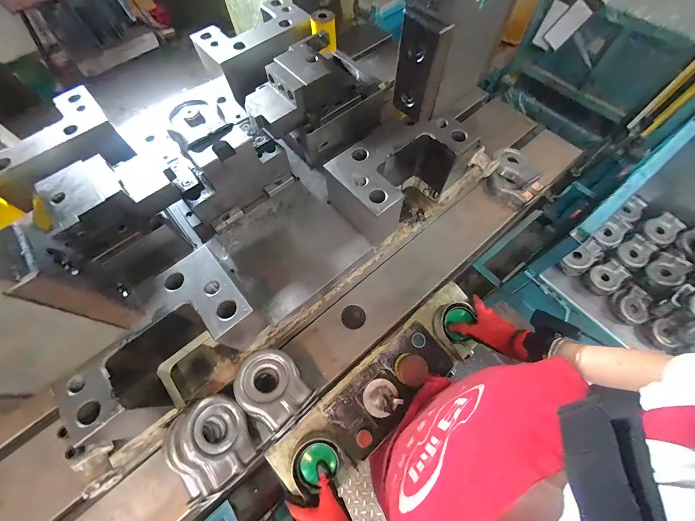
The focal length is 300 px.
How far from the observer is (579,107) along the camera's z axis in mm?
1369

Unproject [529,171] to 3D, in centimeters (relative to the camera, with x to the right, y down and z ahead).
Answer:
(43.3, -21.2, 70.7)

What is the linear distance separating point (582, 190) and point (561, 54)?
1.945ft

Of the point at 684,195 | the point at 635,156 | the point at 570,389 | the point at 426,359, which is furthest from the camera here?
the point at 635,156

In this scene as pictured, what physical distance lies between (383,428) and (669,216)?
1.159m

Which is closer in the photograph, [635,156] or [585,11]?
[585,11]

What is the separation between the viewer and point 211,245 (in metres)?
0.539

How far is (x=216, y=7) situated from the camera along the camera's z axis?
151.0 centimetres

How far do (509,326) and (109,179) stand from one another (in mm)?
695

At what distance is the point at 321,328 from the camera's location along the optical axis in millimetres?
608

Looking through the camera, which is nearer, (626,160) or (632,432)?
(632,432)

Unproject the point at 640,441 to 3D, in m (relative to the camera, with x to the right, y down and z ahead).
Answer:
(0.177, 0.109, 0.179)

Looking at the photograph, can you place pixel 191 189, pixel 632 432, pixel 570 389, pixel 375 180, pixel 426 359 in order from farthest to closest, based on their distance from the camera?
pixel 426 359
pixel 191 189
pixel 375 180
pixel 570 389
pixel 632 432

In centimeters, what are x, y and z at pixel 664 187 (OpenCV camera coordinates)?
(102.1, -23.5, 95.5)

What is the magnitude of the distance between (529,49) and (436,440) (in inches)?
67.25

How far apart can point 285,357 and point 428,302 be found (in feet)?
1.035

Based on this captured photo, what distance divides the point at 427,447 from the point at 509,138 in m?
0.765

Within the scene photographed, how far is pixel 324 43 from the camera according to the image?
0.587m

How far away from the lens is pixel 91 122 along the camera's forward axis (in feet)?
1.767

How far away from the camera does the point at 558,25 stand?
1175 mm

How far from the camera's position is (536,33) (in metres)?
1.281

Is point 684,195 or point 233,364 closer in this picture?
point 233,364

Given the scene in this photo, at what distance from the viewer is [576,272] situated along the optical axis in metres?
1.025
